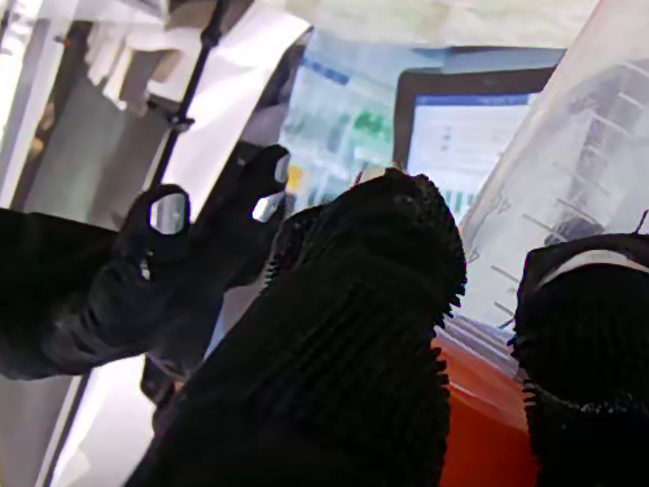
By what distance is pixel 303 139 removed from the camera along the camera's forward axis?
1.17 metres

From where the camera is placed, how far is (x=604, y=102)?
0.358ft

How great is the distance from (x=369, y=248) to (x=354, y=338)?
1.7cm

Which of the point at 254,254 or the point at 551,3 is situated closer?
the point at 254,254

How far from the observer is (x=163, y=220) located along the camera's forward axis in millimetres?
245

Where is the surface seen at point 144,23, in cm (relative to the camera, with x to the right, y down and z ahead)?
(-36.6, -46.8, 171.5)

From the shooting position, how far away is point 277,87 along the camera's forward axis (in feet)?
4.47

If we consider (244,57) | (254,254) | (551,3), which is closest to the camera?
(254,254)

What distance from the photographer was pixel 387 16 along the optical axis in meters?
0.81

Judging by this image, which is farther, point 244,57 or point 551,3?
point 244,57

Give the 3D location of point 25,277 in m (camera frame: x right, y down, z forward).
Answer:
(-0.111, 0.015, 0.308)

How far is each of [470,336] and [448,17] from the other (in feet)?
2.15

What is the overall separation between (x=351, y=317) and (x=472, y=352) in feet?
0.14

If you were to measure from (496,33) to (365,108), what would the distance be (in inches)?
16.64

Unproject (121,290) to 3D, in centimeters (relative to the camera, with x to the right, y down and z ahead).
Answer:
(-6.4, 1.6, 25.4)

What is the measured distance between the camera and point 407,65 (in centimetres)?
105.4

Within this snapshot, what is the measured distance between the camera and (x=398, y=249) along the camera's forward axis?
92 mm

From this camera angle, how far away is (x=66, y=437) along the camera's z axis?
1564 mm

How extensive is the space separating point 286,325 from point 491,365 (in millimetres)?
48

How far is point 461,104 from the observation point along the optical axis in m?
0.93

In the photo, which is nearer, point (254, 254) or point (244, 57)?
point (254, 254)

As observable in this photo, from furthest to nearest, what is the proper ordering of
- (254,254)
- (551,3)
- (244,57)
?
(244,57)
(551,3)
(254,254)

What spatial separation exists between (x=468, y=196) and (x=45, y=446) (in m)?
1.15
